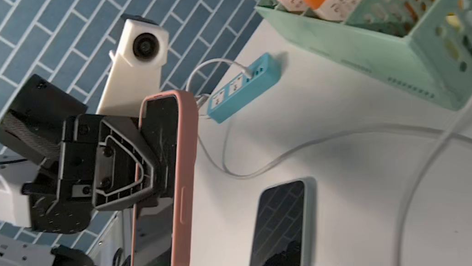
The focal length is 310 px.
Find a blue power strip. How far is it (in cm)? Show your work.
Location: (242, 90)
Endpoints: (208, 115), (277, 62)
Apparent size = √((277 - 208)² + (115 - 62)²) = 87 px
Actual size ≈ 15.5 cm
Distance = focal length × actual size / apparent size = 310 × 15.5 / 87 = 55.2 cm
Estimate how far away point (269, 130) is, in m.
0.449
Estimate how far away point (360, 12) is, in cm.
30.0
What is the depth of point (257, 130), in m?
0.474
